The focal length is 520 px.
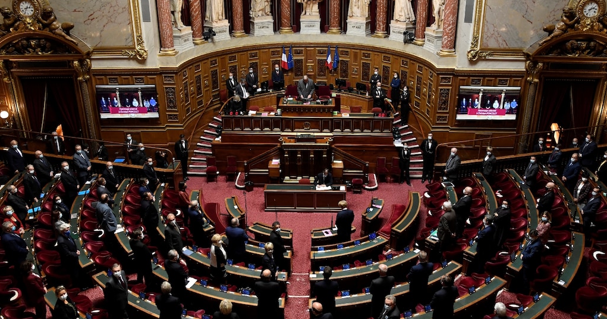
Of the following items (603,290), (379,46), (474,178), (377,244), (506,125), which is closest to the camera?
(603,290)

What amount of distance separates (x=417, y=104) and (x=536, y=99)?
4555 mm

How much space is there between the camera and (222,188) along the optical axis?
1859 centimetres

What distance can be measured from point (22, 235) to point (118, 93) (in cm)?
811

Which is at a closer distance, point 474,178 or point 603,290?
point 603,290

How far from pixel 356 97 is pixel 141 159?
9.88 m

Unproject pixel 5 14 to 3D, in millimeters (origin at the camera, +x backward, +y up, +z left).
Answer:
(-17831, 4915, 10125)

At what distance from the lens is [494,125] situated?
63.5ft

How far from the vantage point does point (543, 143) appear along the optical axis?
18423 millimetres

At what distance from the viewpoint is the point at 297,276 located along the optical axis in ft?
43.3

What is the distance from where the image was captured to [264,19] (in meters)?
24.7

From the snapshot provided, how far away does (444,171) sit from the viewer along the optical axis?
16742mm

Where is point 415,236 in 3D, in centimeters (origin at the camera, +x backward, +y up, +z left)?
(-1506, -222, -323)

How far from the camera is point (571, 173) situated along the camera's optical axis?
14966mm

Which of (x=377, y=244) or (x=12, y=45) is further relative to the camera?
(x=12, y=45)

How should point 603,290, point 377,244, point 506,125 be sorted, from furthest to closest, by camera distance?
1. point 506,125
2. point 377,244
3. point 603,290

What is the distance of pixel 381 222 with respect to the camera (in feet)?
51.8

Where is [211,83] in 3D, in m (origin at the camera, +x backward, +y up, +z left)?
(-22.36, 3.27, 3.91)

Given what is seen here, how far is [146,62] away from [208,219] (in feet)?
24.5

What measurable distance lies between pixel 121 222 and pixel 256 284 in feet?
18.0

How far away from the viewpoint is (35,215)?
13822 millimetres

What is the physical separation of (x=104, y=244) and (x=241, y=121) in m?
7.96

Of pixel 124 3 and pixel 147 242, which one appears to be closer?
pixel 147 242
